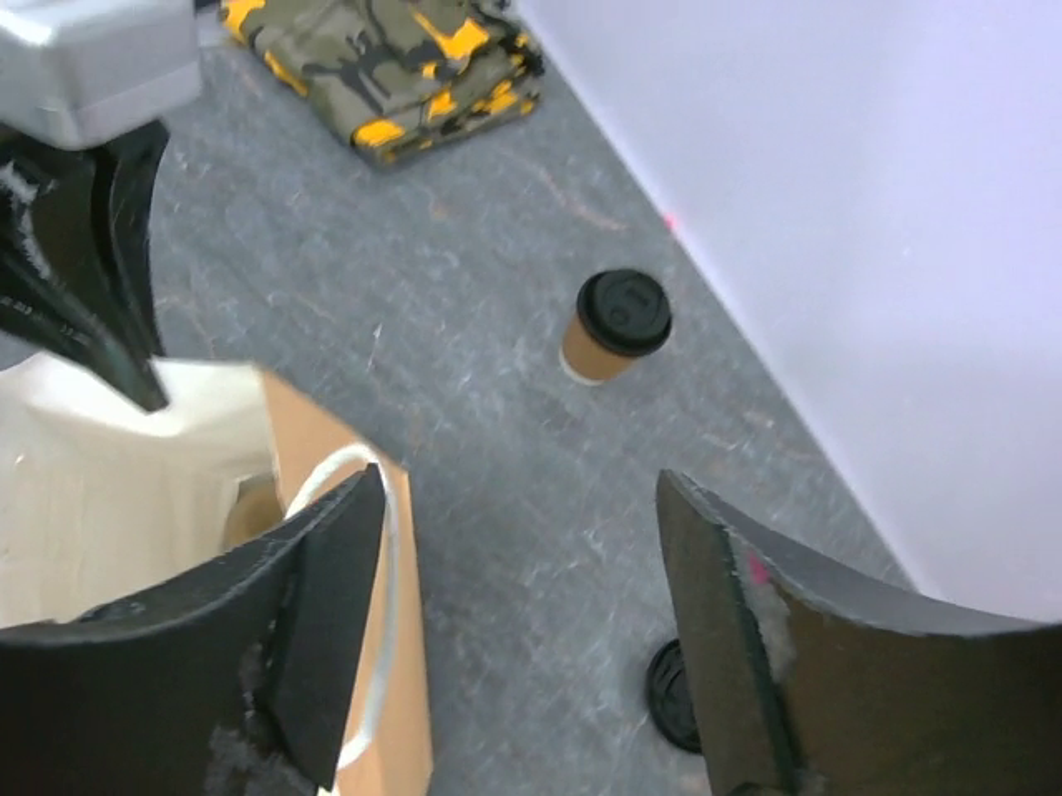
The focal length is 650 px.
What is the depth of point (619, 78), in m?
0.779
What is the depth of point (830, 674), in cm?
6.7
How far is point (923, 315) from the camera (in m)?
0.585
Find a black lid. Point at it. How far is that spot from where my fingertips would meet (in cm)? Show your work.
Where the fingertips would meet: pixel (519, 490), depth ≈ 14.9 cm
Black lid: pixel (624, 310), depth ≈ 56.5 cm
Forward = object depth - fingertip depth = 56.5 - 14.9 = 41.6 cm
Right of the fingertips ≈ 8.6 cm
Down from the fingertips ≈ -9.8 cm
Total distance = √(forward² + right² + down²) = √(41.6² + 8.6² + (-9.8)²) = 43.6 cm
